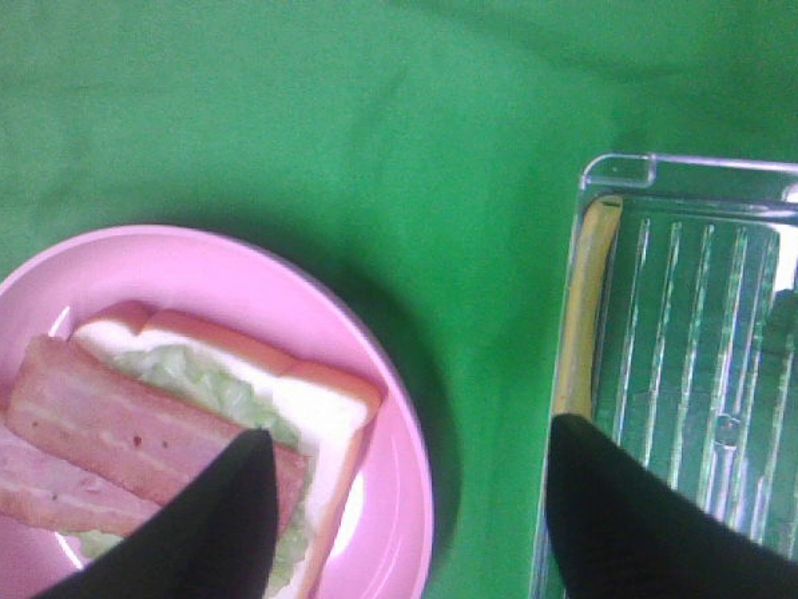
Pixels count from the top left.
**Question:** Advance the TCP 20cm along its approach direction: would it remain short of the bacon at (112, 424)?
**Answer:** No

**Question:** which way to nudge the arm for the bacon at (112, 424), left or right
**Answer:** Left

